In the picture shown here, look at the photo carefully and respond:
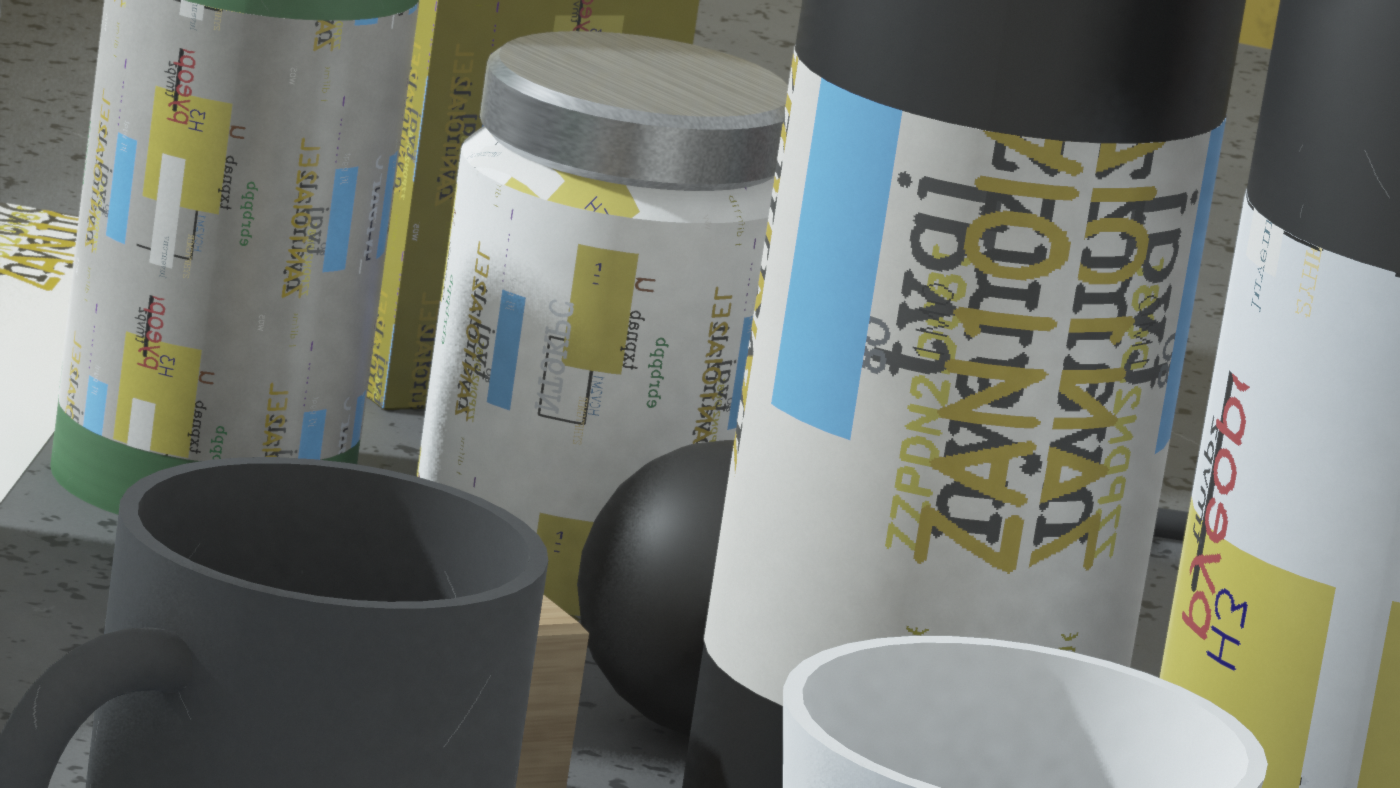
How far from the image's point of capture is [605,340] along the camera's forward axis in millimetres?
1198

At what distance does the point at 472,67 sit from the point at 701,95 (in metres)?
0.124

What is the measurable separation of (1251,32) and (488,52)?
49.1cm

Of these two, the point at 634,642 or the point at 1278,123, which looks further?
the point at 634,642

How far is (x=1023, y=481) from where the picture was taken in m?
1.065

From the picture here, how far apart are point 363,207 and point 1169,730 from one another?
29.3 centimetres

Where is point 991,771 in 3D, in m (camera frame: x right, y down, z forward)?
(0.048, 0.062, 1.014)

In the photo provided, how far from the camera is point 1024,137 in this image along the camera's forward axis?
3.428 ft

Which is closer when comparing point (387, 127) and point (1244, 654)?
point (1244, 654)

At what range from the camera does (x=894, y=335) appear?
105.9 centimetres

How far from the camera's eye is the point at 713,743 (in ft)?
3.615

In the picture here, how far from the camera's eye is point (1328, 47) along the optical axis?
100.0 centimetres

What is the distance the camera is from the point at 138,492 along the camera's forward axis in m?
1.008

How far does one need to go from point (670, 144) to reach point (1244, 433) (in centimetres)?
19.9

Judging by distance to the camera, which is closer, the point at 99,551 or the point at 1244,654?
the point at 1244,654

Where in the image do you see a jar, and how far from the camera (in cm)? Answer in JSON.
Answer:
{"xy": [598, 274], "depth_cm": 119.4}

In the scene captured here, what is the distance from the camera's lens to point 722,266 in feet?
3.936

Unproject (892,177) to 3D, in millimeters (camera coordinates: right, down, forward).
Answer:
(33, -37, 1053)
